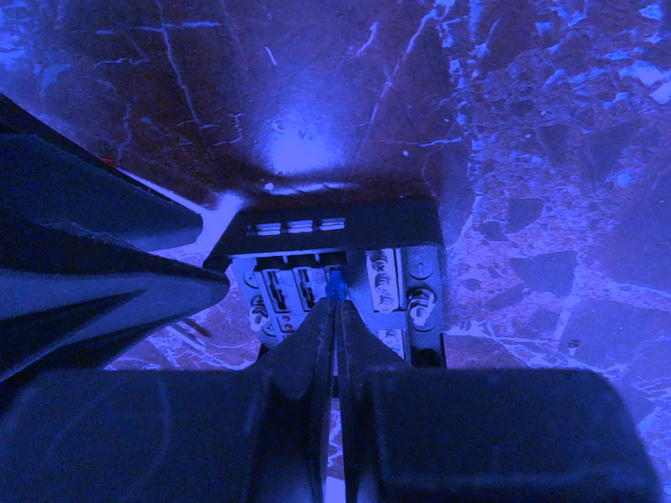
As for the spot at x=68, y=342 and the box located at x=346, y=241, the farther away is the box located at x=346, y=241.
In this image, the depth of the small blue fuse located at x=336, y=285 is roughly 15 cm.
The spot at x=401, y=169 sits 15 cm from the camera.
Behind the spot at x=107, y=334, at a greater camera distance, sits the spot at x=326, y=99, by 2 cm.
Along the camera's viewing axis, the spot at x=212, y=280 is 14 cm out.
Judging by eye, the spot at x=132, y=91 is 15 cm from the camera.
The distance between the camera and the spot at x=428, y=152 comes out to 15 cm.
